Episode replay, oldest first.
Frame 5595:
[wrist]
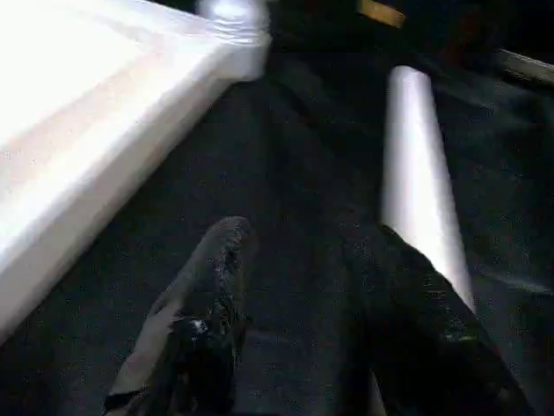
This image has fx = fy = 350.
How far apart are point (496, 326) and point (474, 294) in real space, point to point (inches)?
0.8 in
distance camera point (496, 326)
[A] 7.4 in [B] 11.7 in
A
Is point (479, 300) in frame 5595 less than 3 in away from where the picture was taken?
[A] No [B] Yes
A
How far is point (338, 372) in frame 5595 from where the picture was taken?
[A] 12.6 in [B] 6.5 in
B
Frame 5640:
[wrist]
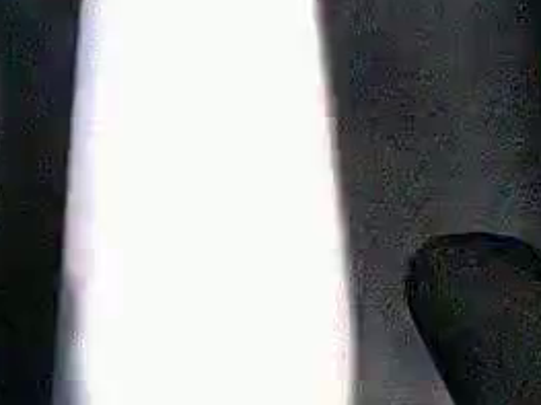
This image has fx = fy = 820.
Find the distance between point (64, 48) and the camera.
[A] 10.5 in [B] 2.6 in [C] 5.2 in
C
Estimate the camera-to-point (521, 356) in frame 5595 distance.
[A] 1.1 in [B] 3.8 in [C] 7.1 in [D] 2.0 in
C
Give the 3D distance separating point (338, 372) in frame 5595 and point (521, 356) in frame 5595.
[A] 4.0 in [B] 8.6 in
A
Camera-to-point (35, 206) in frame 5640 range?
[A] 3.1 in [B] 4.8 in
B
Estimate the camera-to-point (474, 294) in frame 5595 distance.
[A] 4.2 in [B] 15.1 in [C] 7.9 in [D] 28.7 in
C
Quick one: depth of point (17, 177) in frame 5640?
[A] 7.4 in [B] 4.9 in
B
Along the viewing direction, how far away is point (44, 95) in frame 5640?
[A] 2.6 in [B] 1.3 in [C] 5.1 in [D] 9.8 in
C
